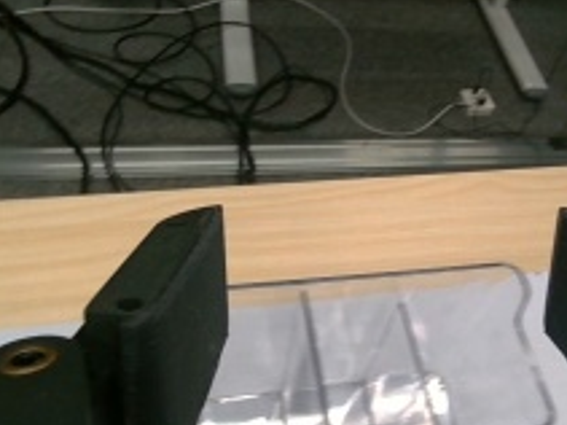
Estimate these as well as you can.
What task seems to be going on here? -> A gripper seems to be positioned over a clear, divided plastic item on a table, perhaps to pick something up or put something down, though the exact task isn't clear.
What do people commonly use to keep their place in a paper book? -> A bookmark
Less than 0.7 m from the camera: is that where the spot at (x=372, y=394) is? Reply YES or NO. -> YES.
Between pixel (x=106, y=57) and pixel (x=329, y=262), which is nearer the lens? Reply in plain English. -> Pixel (x=329, y=262) is closer.
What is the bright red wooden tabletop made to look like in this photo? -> The tabletop isn't bright red; it's a light tan wood colour.
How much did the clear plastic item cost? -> I can't tell its price from a photo.
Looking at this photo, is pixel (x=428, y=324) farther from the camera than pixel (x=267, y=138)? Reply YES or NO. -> NO.
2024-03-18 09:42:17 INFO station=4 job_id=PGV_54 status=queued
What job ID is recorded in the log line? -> The job ID is PGV_54.
